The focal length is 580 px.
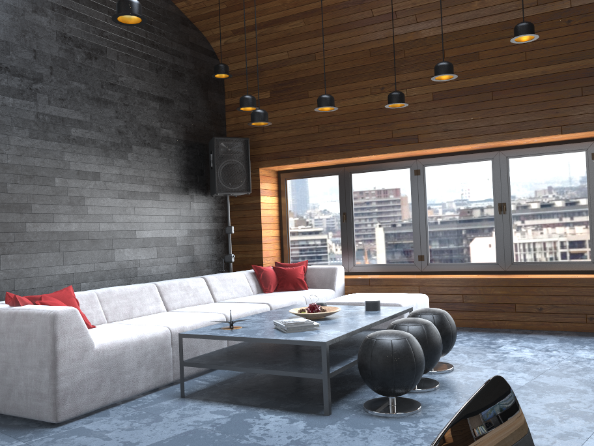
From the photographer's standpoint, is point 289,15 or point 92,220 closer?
point 92,220

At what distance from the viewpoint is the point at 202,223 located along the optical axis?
7224mm

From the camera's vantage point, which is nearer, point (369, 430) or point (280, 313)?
point (369, 430)

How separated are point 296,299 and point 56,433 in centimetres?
294

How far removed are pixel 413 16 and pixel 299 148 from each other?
203cm

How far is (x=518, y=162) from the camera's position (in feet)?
20.9

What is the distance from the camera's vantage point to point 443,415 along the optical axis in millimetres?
3274

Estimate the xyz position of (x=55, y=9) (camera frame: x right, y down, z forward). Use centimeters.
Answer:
(-228, -201, 549)

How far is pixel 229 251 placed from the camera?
282 inches

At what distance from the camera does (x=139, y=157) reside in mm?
6345

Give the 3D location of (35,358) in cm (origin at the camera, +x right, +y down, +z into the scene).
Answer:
(-155, 81, 345)

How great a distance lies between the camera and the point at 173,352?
167 inches

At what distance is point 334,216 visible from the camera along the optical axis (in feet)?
24.6

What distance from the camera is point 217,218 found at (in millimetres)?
7495

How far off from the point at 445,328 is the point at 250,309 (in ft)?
5.81

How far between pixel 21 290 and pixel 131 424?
2267mm

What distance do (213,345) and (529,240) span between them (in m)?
3.71

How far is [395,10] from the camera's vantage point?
640 centimetres

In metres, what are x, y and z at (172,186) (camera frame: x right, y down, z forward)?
(-1.46, -0.43, 6.78)

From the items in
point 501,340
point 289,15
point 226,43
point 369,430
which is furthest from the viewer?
point 226,43

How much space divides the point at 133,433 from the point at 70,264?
2.71m

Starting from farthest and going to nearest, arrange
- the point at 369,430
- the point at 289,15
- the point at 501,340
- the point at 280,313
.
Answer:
1. the point at 289,15
2. the point at 501,340
3. the point at 280,313
4. the point at 369,430

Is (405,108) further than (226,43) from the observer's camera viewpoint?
No
